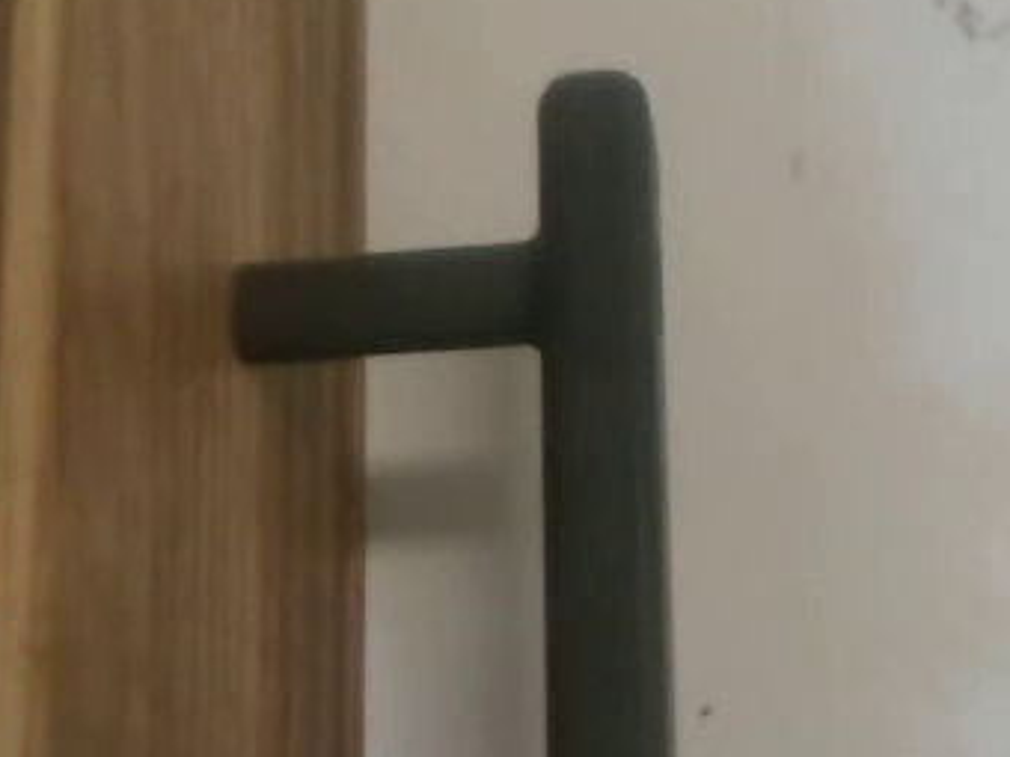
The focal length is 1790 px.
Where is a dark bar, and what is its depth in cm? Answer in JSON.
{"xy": [464, 298], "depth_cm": 23.1}
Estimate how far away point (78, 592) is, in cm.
18.3
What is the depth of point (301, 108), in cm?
27.3
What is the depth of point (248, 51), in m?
0.248
